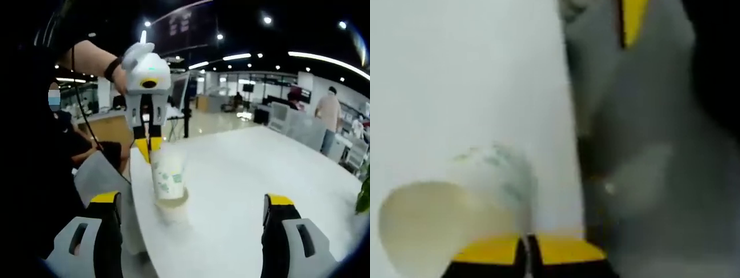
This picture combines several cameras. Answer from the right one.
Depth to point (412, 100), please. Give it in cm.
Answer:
~31.4 cm
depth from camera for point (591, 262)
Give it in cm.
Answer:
~9.0 cm
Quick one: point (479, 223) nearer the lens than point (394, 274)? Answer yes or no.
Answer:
yes
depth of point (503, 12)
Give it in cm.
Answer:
~38.3 cm
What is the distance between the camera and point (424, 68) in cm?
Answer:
~33.2 cm
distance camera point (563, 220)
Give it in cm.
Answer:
~29.5 cm
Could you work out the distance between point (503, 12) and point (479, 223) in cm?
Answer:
~36.0 cm
